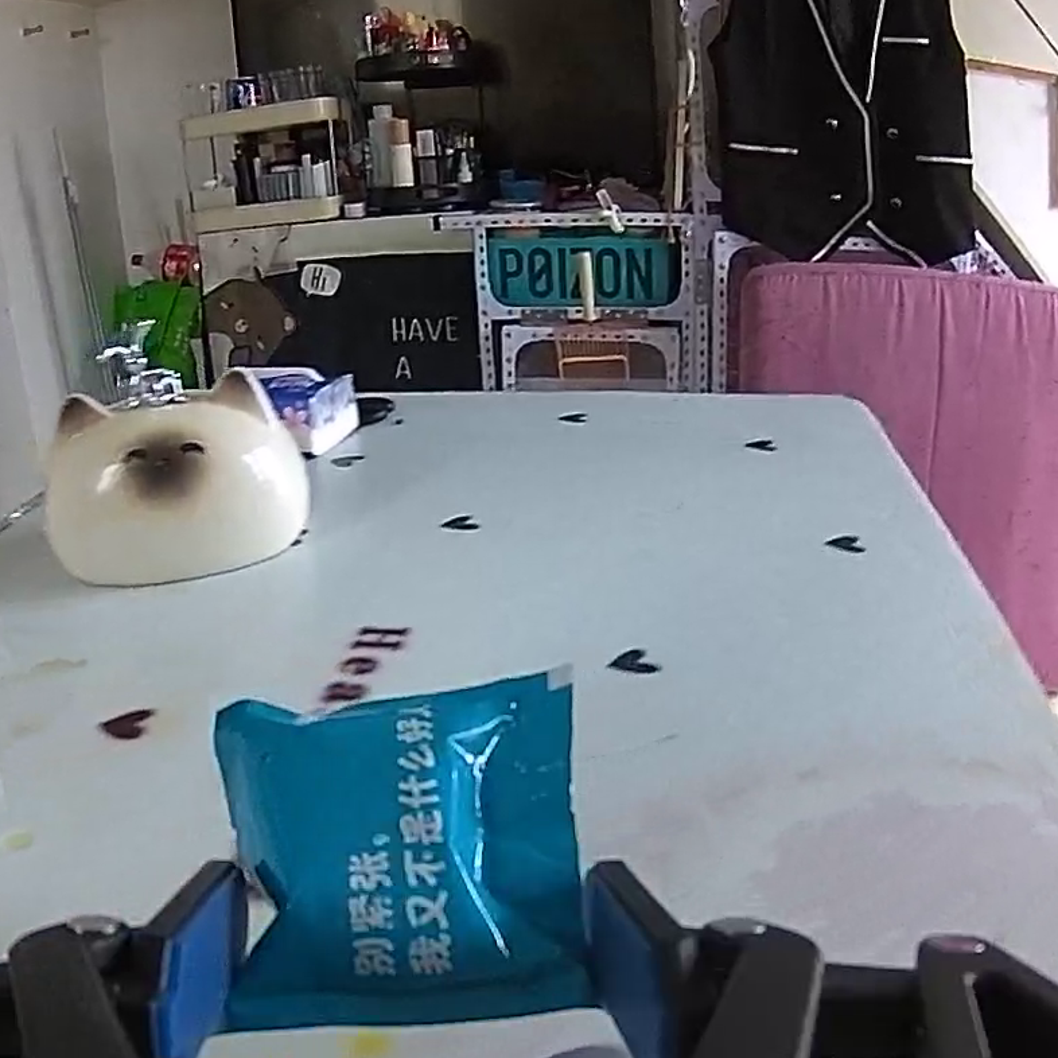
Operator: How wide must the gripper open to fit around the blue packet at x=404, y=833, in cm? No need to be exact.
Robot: About 5 centimetres
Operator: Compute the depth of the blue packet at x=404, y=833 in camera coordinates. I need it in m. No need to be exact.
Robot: About 0.14 metres
